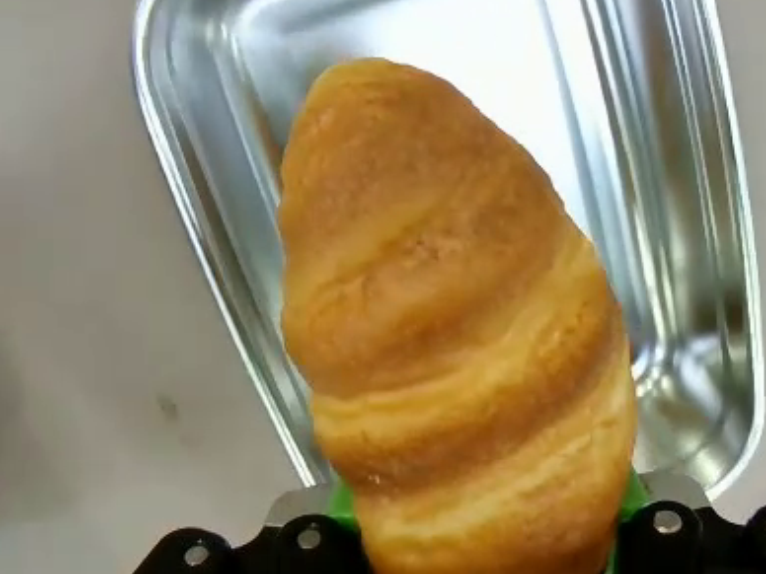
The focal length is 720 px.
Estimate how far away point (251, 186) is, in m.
0.196
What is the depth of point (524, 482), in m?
0.102
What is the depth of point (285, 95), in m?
0.194
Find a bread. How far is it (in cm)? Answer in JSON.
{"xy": [457, 332], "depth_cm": 10.0}
